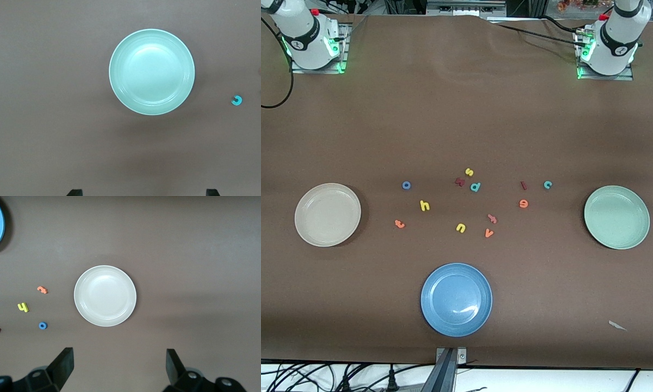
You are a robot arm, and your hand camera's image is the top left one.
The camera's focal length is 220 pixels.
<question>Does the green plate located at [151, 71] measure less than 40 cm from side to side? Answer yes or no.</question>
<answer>Yes</answer>
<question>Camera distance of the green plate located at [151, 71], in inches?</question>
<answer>About 20.3 in</answer>
